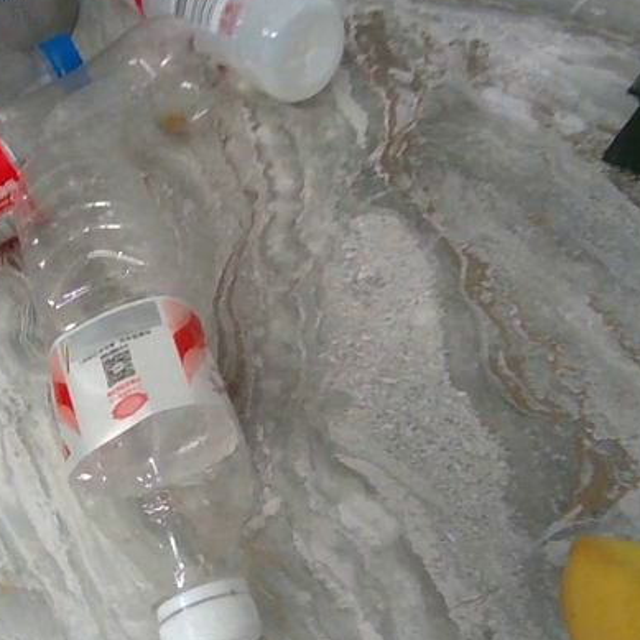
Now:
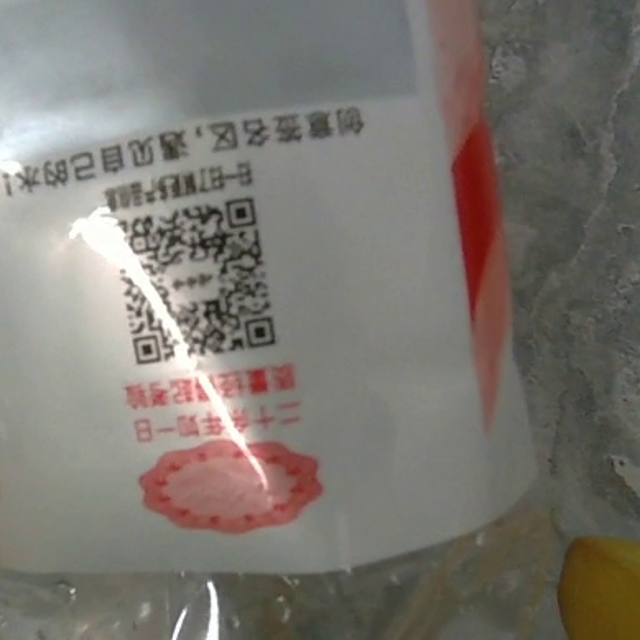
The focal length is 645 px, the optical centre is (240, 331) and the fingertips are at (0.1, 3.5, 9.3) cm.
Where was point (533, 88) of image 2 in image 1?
[268, 334]
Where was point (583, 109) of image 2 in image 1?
[289, 336]
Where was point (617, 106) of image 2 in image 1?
[300, 332]
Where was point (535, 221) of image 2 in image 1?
[280, 376]
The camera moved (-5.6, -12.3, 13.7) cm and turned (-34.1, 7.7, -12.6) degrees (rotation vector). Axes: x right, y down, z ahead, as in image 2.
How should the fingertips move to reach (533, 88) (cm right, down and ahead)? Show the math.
Same point in image 1: (268, 334)
Lens distortion: small
Without the rotation = (268, 334) rotated by (34.1, -7.7, 12.6) degrees = (224, -102)
Disparity in x = 224 - 533 = -309 px
Pixels from centre = 224 - 240 = -16 px
Depth = (focal length * move right - pixels from centre * move ahead) / disparity = (645 * (-5.6) - (-16) * 13.7) / (-309) = (-3612 - (-219.2)) / (-309) = -3392.8 / (-309) = 11.0 cm
Right of the camera = (x - centre x) * depth / focal length = (533 - 240) * 11.0 / 645 = 5.0 cm
Down from the camera = (y - centre y) * depth / focal length = (88 - 331) * 11.0 / 645 = -4.1 cm
Offset = (right, down, depth) - fingertips = (5.0, -4.1, 11.0) - (0.1, 3.5, 9.3) = (4.9, -7.6, 1.7) cm
Between the fingers? no
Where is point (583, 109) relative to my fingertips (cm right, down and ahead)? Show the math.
Same point in image 1: (289, 336)
Lens distortion: small
Without the rotation = (289, 336) rotated by (34.1, -7.7, 12.6) degrees = (247, -92)
Disparity in x = 247 - 583 = -336 px
Pixels from centre = 247 - 240 = 7 px
Depth = (focal length * move right - pixels from centre * move ahead) / disparity = (645 * (-5.6) - 7 * 13.7) / (-336) = (-3612 - 95.9) / (-336) = -3707.9 / (-336) = 11.0 cm
Right of the camera = (x - centre x) * depth / focal length = (583 - 240) * 11.0 / 645 = 5.8 cm
Down from the camera = (y - centre y) * depth / focal length = (109 - 331) * 11.0 / 645 = -3.8 cm
Offset = (right, down, depth) - fingertips = (5.8, -3.8, 11.0) - (0.1, 3.5, 9.3) = (5.7, -7.3, 1.7) cm
Between the fingers? no
